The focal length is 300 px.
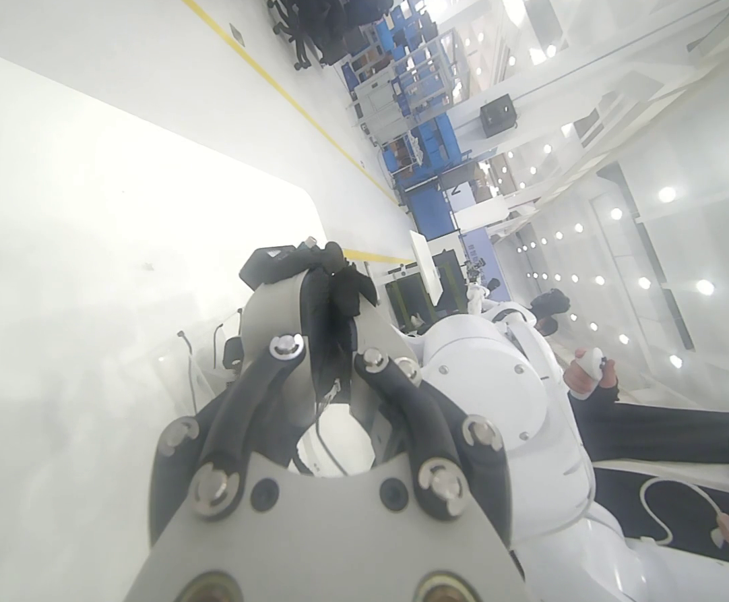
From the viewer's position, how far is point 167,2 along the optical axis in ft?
4.53

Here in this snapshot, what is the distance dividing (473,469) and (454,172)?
5.71 m

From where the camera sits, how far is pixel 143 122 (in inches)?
12.60

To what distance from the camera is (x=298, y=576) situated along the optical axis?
5.3 centimetres

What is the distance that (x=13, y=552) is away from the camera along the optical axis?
0.16 meters

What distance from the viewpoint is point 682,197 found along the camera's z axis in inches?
176.82

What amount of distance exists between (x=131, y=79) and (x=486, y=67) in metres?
6.00

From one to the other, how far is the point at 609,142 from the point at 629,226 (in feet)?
4.70

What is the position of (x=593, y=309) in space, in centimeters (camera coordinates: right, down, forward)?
(435.1, 12.0, 628.1)

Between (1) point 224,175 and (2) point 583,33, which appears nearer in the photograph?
(1) point 224,175

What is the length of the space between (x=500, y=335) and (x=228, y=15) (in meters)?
2.82

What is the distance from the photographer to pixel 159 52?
48.67 inches

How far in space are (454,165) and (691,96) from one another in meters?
2.82

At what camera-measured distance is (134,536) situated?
218 millimetres

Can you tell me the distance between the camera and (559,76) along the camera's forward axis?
4.20 m

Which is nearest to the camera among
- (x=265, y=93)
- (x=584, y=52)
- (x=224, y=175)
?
(x=224, y=175)

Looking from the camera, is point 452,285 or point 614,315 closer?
point 452,285

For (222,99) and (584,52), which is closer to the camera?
(222,99)

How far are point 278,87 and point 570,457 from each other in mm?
2999

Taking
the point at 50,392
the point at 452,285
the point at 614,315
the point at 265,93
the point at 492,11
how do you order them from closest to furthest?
the point at 50,392
the point at 265,93
the point at 452,285
the point at 492,11
the point at 614,315

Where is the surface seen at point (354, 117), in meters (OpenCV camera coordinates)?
(-0.197, -2.921, 4.556)

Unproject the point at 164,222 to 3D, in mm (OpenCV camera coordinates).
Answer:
(-227, -90, 312)

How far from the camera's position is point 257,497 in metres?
0.06
